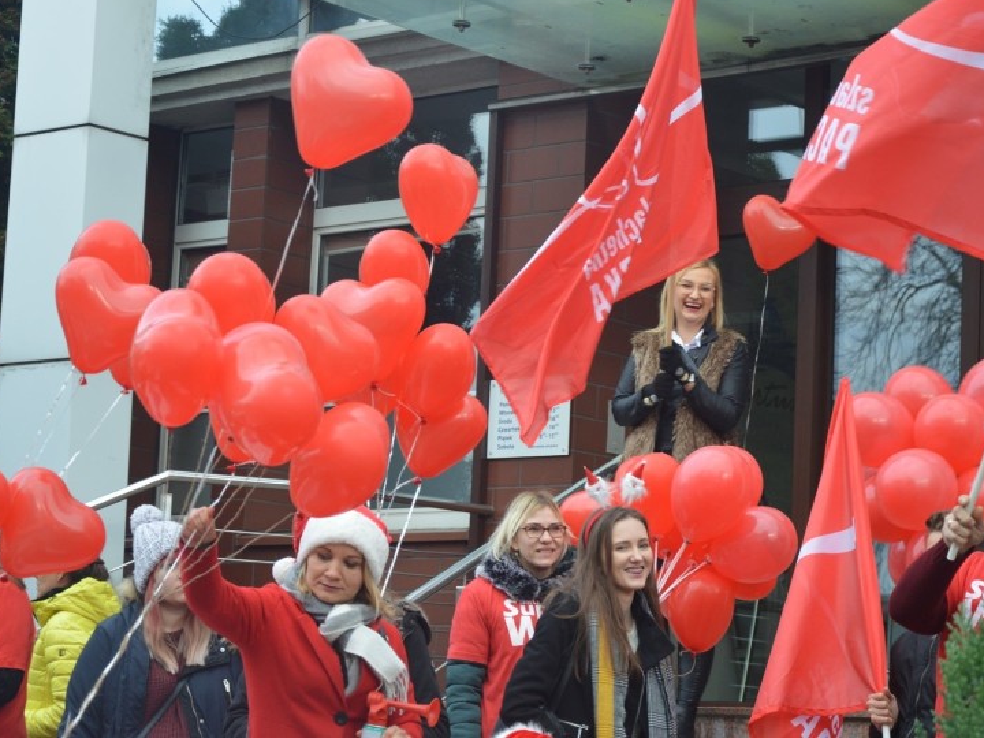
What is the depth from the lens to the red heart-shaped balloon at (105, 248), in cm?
719.1
